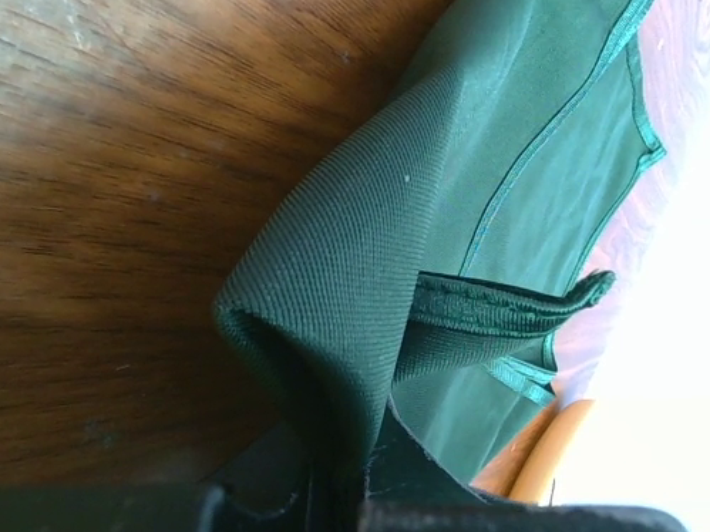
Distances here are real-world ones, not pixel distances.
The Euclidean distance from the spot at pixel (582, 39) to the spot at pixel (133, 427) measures 8 inches.
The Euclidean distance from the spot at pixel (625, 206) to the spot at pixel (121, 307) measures 16 inches.
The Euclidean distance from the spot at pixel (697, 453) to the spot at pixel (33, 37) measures 29 inches.
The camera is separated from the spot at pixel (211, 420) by 5 inches.
